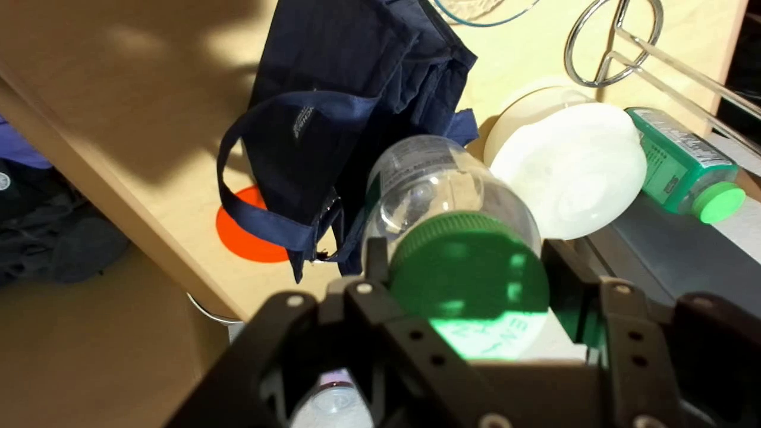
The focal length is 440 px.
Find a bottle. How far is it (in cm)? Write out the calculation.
Position in the image: (691, 176)
Endpoints: (654, 199), (699, 136)
Size in pixels = √((699 − 654)² + (199 − 136)²) = 77 px
Actual size ≈ 10.6 cm
Depth = focal length × actual size ÷ size in pixels = 440 × 10.6 ÷ 77 = 60.6 cm
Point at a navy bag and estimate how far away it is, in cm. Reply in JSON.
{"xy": [365, 64], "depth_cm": 32.4}
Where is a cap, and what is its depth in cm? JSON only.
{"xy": [720, 200], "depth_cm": 56.6}
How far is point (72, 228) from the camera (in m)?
0.824
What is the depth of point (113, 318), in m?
0.843
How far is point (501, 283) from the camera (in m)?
0.148
